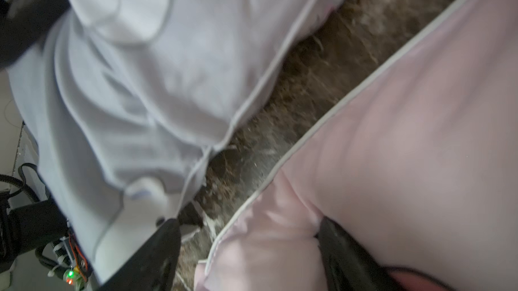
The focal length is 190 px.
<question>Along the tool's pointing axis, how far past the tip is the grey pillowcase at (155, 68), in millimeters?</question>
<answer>19mm</answer>
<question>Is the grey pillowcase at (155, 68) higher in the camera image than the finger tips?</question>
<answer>yes</answer>
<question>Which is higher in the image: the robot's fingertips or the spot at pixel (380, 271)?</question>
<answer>the robot's fingertips</answer>
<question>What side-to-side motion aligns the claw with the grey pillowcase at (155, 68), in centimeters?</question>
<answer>4.0cm to the left</answer>
